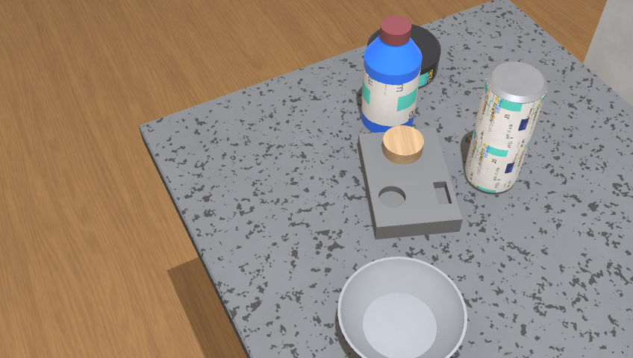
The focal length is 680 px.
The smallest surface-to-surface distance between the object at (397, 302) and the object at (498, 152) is 5 in.
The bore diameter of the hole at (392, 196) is 1 in.
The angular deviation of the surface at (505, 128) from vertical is 0°.
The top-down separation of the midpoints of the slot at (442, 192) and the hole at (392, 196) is 2 in.
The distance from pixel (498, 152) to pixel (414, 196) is 3 in.
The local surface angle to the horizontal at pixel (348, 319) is 52°.
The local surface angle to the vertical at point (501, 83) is 90°.
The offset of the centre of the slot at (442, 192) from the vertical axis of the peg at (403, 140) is 3 in.
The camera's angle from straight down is 39°.
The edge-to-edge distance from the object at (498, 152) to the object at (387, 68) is 3 in.
